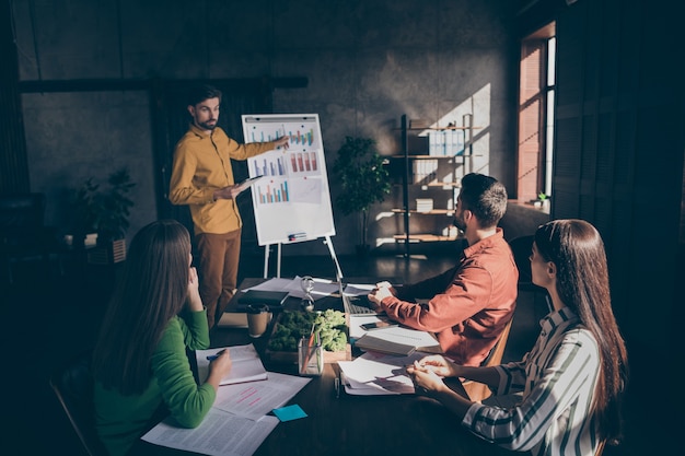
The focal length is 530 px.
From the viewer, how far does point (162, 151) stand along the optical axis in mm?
7145

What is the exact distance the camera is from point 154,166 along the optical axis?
7.21m

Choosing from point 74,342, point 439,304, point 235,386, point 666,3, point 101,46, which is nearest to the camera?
point 235,386

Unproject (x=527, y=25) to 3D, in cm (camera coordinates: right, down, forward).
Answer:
(232, -254, 668)

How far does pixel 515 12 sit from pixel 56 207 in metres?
6.69

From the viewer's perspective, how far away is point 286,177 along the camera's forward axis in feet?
16.5

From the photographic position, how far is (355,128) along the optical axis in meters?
7.25

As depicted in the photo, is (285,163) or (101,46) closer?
(285,163)

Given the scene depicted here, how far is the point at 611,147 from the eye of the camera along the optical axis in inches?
152

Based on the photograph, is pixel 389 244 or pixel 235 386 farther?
pixel 389 244

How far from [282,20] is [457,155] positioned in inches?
115

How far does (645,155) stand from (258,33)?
518 cm

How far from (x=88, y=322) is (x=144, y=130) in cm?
325

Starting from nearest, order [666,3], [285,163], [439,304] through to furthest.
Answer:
[439,304]
[666,3]
[285,163]

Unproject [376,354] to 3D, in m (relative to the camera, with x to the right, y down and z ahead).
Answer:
(0.12, 0.44, 1.83)

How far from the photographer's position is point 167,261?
1.54m

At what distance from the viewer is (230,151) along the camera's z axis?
429 centimetres

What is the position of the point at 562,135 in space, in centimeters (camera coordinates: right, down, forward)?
(191, -81, 462)

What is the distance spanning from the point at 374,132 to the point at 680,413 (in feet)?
16.6

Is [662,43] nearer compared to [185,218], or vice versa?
[662,43]

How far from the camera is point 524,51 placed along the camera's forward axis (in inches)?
272

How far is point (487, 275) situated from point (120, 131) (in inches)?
252

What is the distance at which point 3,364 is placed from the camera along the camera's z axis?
3.79 meters
